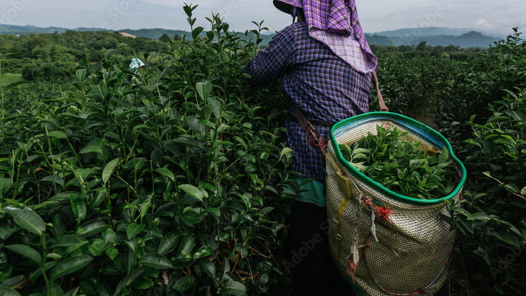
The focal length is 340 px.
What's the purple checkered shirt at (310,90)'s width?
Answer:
425 millimeters
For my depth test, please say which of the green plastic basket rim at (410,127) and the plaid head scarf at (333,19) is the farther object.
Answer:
the plaid head scarf
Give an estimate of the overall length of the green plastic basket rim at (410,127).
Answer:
426 millimeters
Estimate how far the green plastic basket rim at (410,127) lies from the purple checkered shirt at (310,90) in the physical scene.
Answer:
351 millimeters
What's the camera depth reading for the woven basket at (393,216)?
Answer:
780 millimeters
